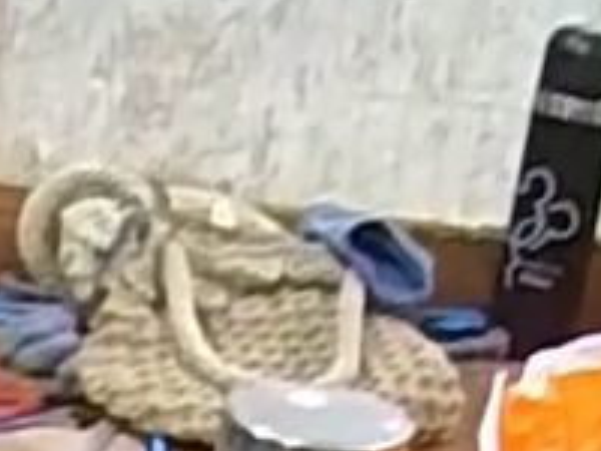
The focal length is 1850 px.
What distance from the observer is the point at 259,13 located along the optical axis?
2.63 meters

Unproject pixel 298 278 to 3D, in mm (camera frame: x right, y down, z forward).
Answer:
(-1, 32, 1129)

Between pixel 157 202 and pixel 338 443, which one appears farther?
pixel 157 202

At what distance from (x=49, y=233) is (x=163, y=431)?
0.555 ft

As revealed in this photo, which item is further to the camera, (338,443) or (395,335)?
(395,335)

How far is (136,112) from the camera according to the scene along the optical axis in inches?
109.00

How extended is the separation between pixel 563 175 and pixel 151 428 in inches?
15.22

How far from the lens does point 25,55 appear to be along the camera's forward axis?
2.74 meters

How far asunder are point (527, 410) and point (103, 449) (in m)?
0.36

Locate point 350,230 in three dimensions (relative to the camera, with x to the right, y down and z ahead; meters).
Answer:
(0.030, 0.003, 1.126)

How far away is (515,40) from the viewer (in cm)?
287.8

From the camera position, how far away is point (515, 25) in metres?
2.90

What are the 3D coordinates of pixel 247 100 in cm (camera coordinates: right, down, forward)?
(-7.7, -18.2, 272.4)

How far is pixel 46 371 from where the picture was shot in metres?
1.07

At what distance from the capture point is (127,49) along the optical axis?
267.6 centimetres

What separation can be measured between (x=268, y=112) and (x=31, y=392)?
1731 mm

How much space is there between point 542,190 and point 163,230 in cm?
29.5

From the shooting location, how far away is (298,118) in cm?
278.5

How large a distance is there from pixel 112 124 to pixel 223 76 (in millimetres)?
203

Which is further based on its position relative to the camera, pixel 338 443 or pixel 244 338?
pixel 244 338

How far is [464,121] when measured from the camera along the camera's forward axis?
2.78 m
